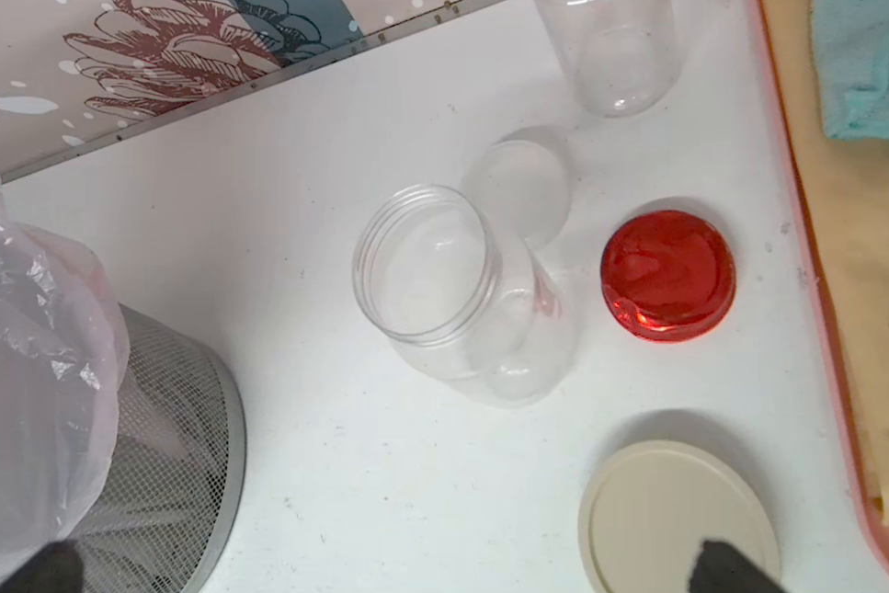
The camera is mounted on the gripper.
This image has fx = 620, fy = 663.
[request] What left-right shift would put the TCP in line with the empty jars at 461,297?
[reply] Right 30 mm.
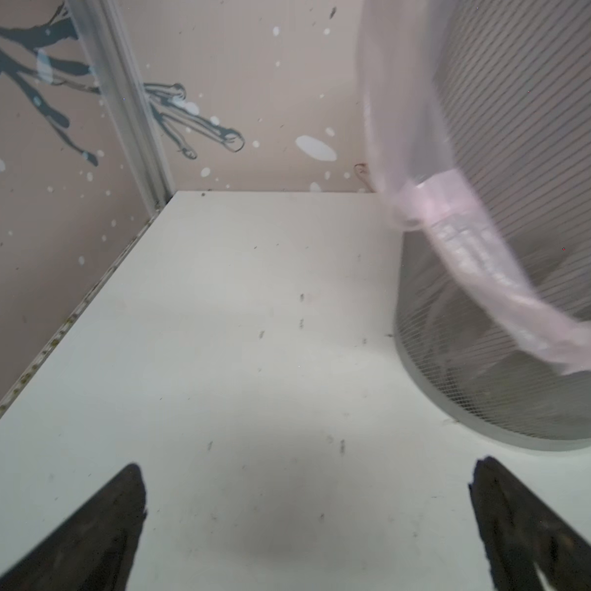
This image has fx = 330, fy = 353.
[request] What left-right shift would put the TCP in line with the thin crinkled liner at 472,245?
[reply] Right 69 mm.
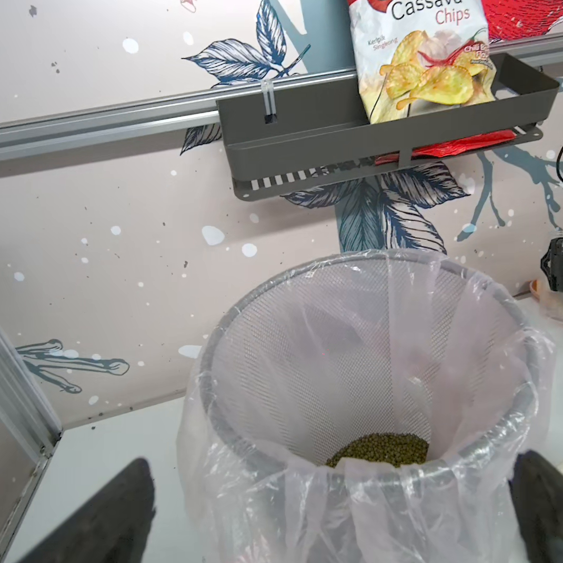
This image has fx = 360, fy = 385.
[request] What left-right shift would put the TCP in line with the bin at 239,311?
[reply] Left 76 mm.
